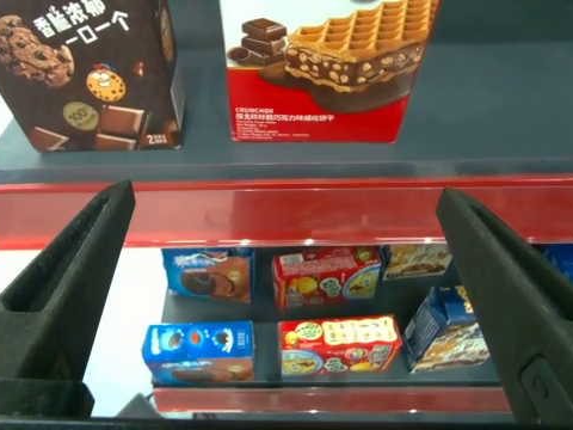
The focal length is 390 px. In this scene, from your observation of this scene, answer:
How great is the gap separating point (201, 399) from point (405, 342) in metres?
0.271

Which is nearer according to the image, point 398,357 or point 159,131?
point 159,131

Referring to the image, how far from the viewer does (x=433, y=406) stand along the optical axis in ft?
1.719

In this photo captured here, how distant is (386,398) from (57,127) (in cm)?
48.6

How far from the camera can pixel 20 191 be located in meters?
0.196

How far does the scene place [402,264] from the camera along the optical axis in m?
0.571

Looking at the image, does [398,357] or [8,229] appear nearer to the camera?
[8,229]

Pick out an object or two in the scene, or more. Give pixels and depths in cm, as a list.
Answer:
- red wafer box [326, 66]: 18.5 cm
- brown cookie box [76, 72]: 17.4 cm

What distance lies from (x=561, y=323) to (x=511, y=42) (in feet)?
0.926

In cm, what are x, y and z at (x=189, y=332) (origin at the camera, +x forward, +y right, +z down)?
(45.1, -11.5, 13.9)

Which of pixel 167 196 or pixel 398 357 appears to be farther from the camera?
pixel 398 357

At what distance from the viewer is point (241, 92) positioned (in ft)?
0.631

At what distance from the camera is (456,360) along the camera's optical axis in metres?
0.491

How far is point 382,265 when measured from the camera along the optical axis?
0.572 metres

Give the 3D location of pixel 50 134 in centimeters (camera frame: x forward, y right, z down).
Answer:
(20.0, -12.7, -4.4)

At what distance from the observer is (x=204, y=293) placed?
555mm

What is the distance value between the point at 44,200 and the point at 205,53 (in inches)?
5.86

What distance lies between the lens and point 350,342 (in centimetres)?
45.4
